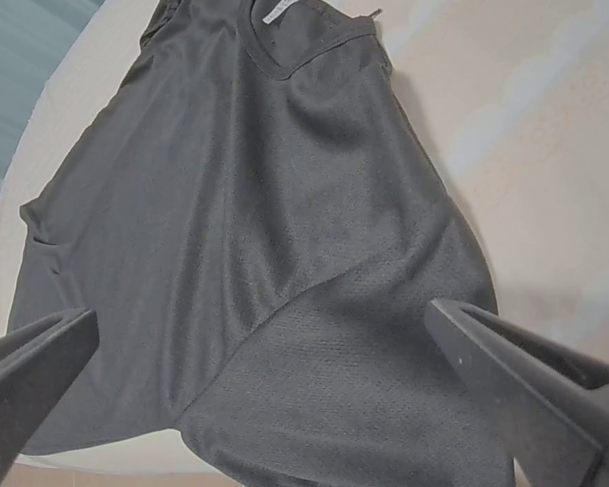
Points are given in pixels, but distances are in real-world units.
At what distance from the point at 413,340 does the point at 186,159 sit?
205 millimetres

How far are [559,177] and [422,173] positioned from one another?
5.2 centimetres

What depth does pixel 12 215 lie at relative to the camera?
27.15 inches

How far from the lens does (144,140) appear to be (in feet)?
1.027

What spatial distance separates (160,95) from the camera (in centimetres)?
32.0

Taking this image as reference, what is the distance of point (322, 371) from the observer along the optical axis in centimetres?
14.7

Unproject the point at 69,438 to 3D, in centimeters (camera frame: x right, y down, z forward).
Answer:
(-19.6, 18.8, 27.7)

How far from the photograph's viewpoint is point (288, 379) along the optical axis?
0.512 ft

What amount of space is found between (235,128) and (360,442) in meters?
0.187

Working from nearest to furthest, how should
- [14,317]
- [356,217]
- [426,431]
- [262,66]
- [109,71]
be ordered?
[426,431], [356,217], [262,66], [14,317], [109,71]

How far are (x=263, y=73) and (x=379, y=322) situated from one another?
7.12 inches

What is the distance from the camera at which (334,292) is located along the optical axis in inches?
6.02

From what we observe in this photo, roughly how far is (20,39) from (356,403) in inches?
85.17

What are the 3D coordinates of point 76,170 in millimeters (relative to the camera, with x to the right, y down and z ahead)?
(-307, -84, 421)

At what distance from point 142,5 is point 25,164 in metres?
0.587

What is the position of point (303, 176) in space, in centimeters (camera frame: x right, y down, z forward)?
(0.0, -3.4, 18.3)

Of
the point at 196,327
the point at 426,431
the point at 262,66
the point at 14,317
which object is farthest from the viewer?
the point at 14,317

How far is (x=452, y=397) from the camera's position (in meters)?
0.120

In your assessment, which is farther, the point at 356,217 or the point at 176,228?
the point at 176,228

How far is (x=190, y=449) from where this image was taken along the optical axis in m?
0.192

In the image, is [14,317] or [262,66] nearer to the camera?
[262,66]

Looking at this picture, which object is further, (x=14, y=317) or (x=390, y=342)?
(x=14, y=317)

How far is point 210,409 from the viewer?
0.590 ft
